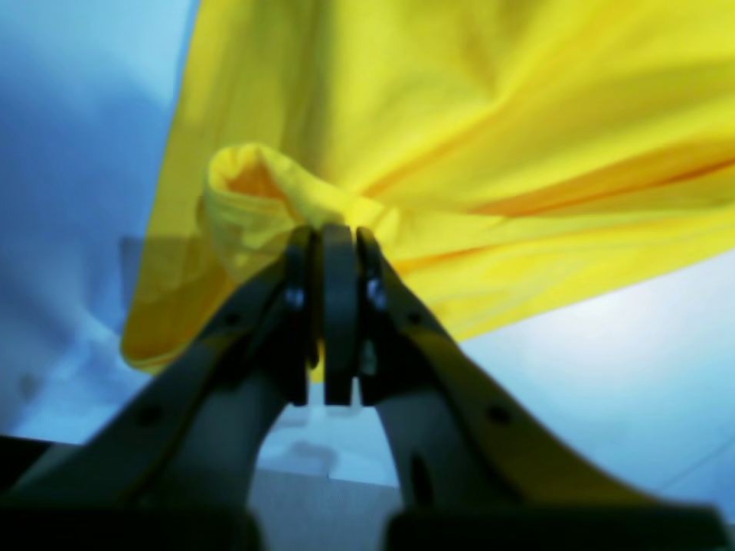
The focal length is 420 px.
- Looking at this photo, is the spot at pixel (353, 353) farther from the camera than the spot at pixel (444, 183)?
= no
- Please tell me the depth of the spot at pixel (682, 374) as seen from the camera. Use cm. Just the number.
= 20.4
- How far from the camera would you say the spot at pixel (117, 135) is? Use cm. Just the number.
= 15.7
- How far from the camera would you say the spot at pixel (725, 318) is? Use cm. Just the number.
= 19.6
